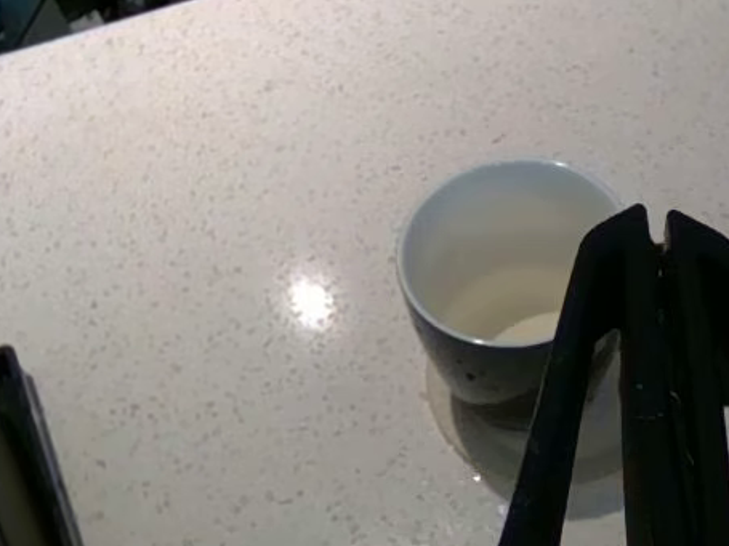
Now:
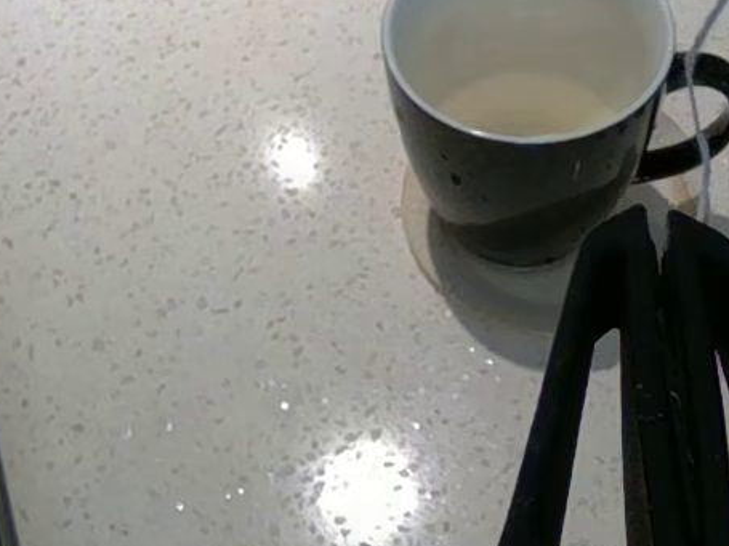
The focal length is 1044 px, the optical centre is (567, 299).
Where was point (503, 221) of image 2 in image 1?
[514, 399]
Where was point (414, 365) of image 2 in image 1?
[453, 528]
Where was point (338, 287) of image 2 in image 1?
[382, 467]
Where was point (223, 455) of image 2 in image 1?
out of view
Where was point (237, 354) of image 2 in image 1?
[304, 537]
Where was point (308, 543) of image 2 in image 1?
out of view
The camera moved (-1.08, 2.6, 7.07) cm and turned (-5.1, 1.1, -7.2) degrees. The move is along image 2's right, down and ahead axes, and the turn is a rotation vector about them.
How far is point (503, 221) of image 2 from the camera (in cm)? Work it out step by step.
Match in image 1: (514, 399)
Lens distortion: small
Without the rotation = (514, 399) rotated by (5.1, -1.1, 7.2) degrees = (488, 297)
Parallax in y = 297 - 221 = 76 px
Pixels from centre = 297 - 299 = -2 px
Depth = (focal length * move down - pixels from centre * move ahead) / parallax = (1044 * 2.6 - (-2) * 7.07) / 76 = (2714.4 - (-14.14)) / 76 = 2728.54 / 76 = 35.9 cm
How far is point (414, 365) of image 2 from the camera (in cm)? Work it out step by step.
Match in image 1: (453, 528)
Lens distortion: small
Without the rotation = (453, 528) rotated by (5.1, -1.1, 7.2) degrees = (413, 416)
Parallax in y = 416 - 365 = 51 px
Pixels from centre = 416 - 299 = 117 px
Depth = (focal length * move down - pixels from centre * move ahead) / parallax = (1044 * 2.6 - 117 * 7.07) / 51 = (2714.4 - 827.19) / 51 = 1887.21 / 51 = 37.0 cm
